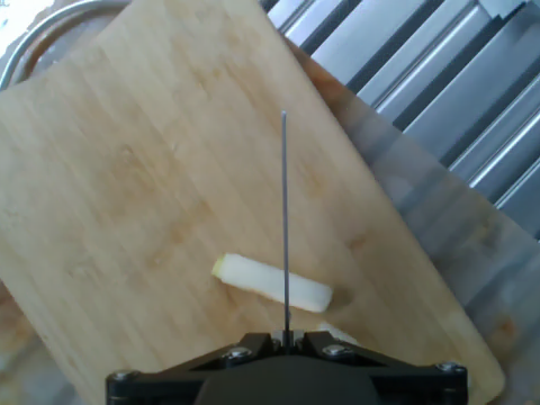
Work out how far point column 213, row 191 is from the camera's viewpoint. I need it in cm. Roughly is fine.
32cm
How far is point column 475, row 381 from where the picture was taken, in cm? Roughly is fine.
32cm
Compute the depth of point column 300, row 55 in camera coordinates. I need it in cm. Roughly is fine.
33cm
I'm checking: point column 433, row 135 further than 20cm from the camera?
yep
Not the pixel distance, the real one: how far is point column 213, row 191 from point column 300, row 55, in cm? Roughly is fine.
11cm
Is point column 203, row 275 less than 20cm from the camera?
nope
